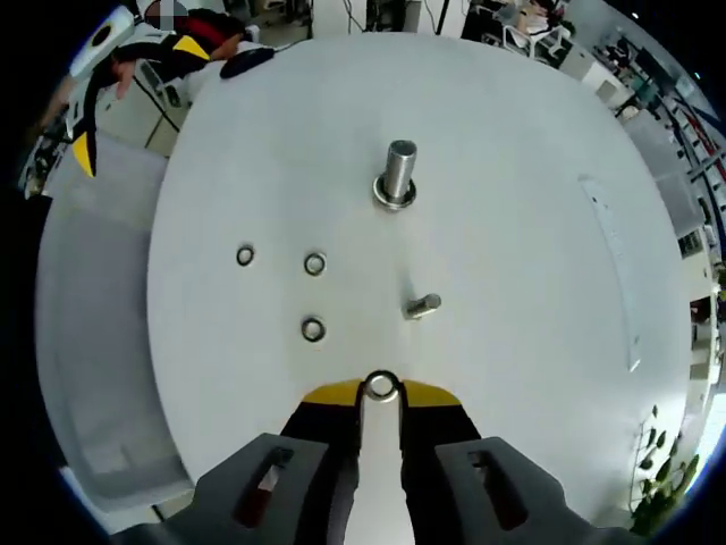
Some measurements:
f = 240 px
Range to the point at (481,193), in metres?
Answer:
The range from the camera to the point at (481,193) is 0.212 m.
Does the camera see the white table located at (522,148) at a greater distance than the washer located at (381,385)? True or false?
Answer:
True.
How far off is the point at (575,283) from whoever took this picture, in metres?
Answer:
The point at (575,283) lies at roughly 0.195 m from the camera.
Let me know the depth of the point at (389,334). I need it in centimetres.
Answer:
Relative to the camera, the point at (389,334) sits at a depth of 18.0 cm.
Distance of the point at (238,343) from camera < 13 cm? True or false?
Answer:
False.
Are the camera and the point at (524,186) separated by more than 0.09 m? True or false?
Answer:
True.
